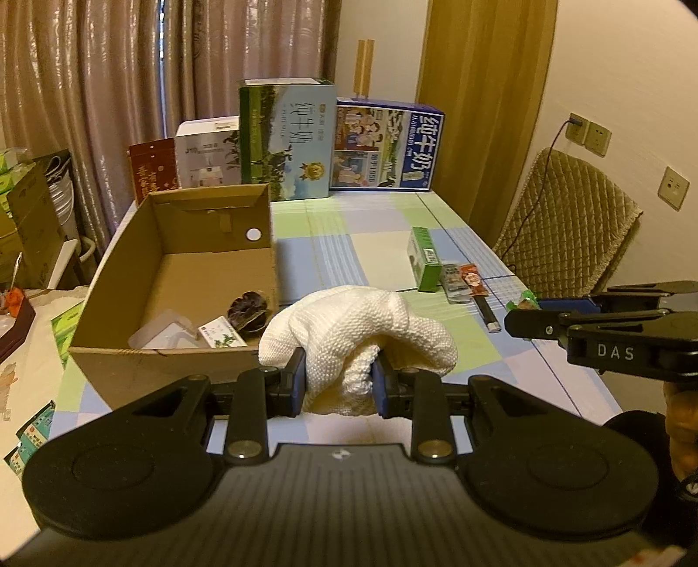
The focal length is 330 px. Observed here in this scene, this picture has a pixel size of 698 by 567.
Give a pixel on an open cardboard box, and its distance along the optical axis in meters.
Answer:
(131, 245), 0.401 meters

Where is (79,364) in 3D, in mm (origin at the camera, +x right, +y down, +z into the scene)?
(-250, 84, 228)

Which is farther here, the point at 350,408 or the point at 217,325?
the point at 217,325

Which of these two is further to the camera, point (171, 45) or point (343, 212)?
point (171, 45)

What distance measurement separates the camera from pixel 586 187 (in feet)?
2.399

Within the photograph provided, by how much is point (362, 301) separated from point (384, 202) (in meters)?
0.673

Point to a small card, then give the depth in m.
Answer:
(220,336), 0.387 m

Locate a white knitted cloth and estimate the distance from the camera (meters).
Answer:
[353,331], 0.133 meters

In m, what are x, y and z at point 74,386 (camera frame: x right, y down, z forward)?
(-0.360, 0.148, 0.310)

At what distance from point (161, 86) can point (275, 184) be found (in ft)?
3.423

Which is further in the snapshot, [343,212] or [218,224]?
[343,212]

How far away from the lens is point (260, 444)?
2.46 inches

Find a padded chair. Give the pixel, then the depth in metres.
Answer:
(568, 226), 0.813 metres

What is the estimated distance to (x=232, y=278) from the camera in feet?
1.689

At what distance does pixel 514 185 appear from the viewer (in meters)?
1.068

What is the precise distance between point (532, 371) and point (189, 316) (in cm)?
51.5

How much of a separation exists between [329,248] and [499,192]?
0.807 meters

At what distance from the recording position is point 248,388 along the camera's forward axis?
88 mm

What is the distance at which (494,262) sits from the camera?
2.046 ft

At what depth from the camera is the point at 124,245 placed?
37.2 centimetres

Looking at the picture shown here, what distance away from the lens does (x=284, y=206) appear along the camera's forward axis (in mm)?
717
